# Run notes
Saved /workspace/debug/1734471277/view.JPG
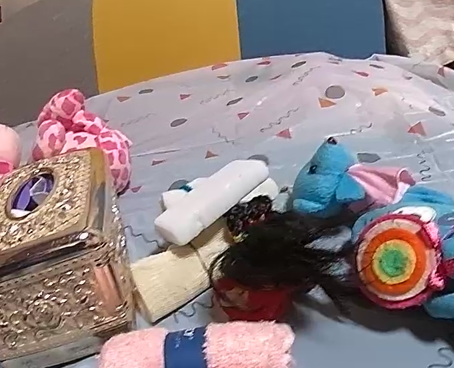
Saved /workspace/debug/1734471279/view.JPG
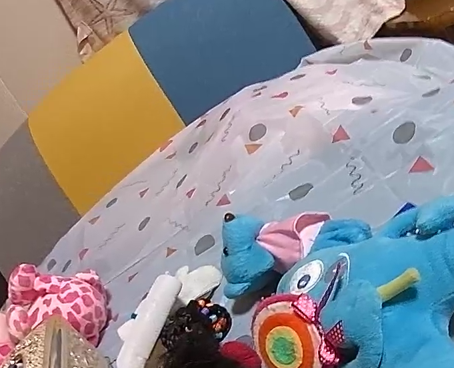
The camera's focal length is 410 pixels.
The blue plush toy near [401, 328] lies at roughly 18.9 cm from the camera.
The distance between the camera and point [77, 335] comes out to 40.0 cm.
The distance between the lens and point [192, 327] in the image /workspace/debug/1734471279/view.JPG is 30.8 cm.
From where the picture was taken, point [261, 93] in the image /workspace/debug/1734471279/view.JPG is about 76.5 cm away.
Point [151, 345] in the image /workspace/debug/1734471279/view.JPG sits 33.0 cm from the camera.
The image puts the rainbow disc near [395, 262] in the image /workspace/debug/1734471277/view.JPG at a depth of 23.7 cm.
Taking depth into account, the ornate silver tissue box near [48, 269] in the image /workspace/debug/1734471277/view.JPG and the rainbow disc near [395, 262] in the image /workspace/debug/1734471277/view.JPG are 22.1 cm apart.
